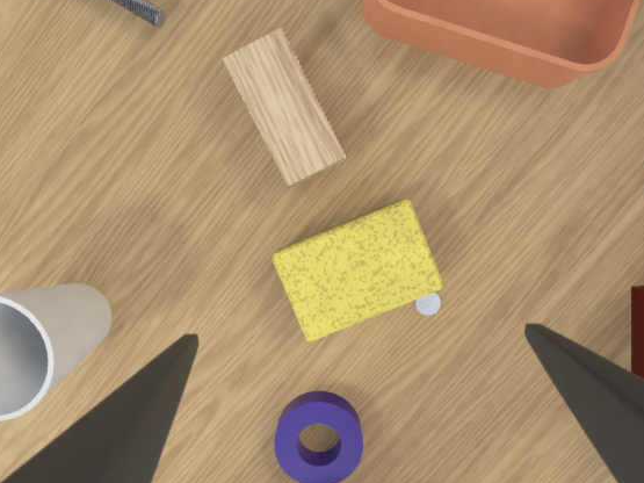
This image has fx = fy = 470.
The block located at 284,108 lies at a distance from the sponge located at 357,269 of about 112 millimeters.
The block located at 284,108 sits 293 millimeters from the camera.
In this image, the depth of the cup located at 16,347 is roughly 314 millimeters.
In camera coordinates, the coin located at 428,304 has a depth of 341 millimeters.
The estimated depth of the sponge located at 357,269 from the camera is 307 millimeters.
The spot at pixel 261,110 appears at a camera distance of 293 millimeters.
